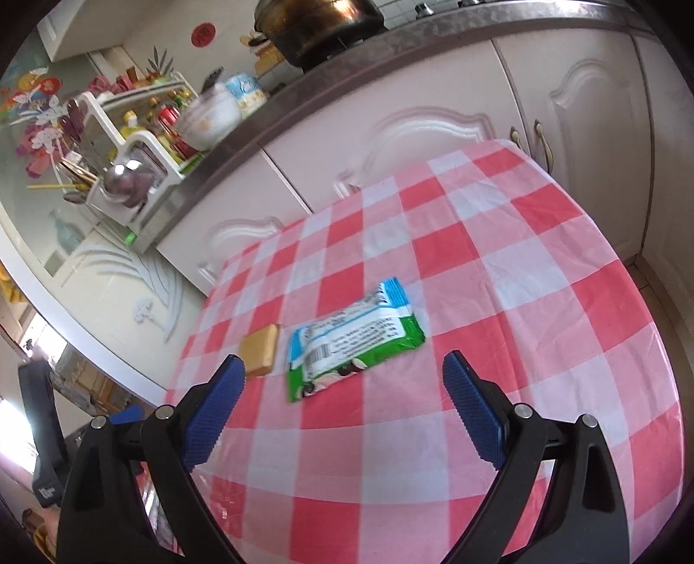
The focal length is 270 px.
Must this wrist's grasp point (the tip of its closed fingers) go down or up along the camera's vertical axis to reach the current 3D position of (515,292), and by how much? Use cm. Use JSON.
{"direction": "up", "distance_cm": 3.0}

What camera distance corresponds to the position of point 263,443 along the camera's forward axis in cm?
19.5

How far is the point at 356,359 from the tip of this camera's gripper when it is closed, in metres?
0.061

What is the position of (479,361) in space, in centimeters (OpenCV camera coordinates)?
(8.7, 5.0, 14.8)

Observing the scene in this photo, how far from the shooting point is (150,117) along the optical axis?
43.6 centimetres

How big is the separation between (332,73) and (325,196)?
0.700 ft

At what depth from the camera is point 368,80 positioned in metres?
0.298

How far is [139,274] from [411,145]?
0.706 m

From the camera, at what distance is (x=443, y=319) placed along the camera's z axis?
0.184 m

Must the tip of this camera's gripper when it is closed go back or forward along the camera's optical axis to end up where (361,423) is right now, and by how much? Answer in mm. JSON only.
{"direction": "forward", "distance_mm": 36}

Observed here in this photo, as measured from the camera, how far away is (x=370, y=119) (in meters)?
0.342

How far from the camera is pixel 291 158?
0.394 metres

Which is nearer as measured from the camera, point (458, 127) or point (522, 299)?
point (522, 299)

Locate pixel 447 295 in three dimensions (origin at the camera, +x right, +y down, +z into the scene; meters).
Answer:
(0.081, 0.010, 0.196)

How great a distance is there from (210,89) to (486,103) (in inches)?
17.97

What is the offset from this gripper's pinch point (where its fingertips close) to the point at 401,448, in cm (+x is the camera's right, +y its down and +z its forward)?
(3.5, 6.6, 1.0)

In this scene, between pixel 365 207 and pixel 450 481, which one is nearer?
pixel 450 481

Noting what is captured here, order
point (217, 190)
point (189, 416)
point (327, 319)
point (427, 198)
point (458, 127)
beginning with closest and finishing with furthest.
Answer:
1. point (189, 416)
2. point (327, 319)
3. point (427, 198)
4. point (458, 127)
5. point (217, 190)

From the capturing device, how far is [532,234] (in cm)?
17.8

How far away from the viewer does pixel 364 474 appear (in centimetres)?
13.8

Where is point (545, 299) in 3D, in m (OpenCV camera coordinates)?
(0.138, 0.011, 0.143)

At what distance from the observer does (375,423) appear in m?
0.161

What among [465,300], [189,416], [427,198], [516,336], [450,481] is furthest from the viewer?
[427,198]

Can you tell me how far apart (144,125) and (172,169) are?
26.9cm

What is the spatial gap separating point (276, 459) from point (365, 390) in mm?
97

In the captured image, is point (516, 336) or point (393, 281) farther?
point (393, 281)

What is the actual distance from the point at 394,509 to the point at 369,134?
1.433 feet
